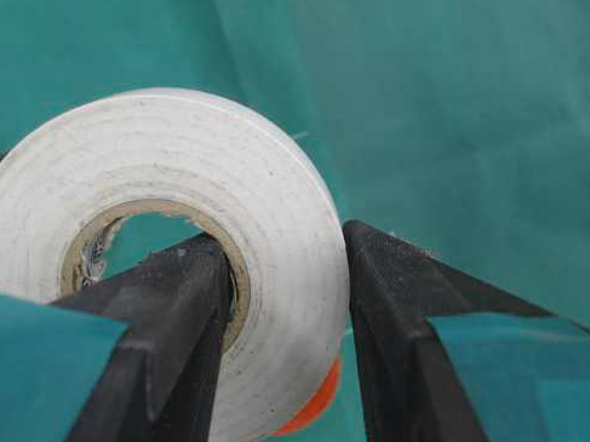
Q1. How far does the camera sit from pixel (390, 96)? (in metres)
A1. 0.41 m

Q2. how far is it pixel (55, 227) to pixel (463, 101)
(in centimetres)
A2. 31 cm

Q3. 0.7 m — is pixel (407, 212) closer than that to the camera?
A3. yes

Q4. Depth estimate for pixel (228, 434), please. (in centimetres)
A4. 15 cm

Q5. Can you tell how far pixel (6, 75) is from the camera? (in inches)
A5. 16 in

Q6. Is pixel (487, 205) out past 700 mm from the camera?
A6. no

